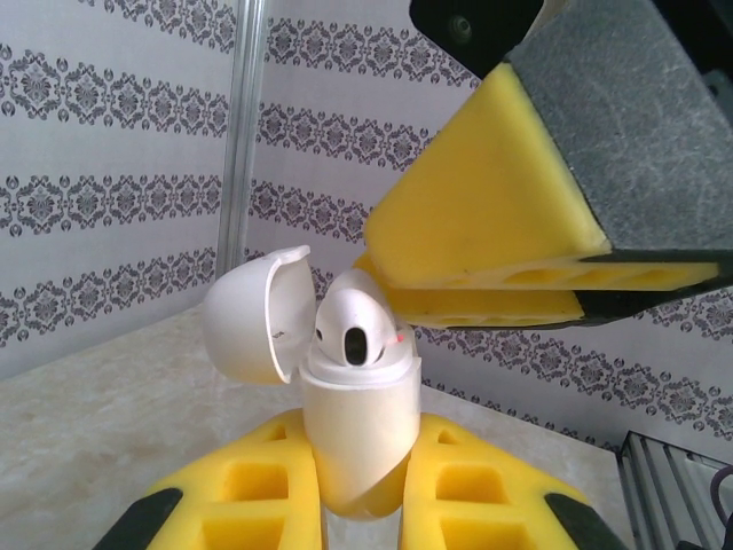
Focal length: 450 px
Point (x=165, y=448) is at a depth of 472 mm.
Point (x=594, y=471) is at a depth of 556 mm.
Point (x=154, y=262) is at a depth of 720 mm.
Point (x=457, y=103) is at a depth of 660 mm.
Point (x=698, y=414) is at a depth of 621 mm.
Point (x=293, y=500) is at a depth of 62 mm.
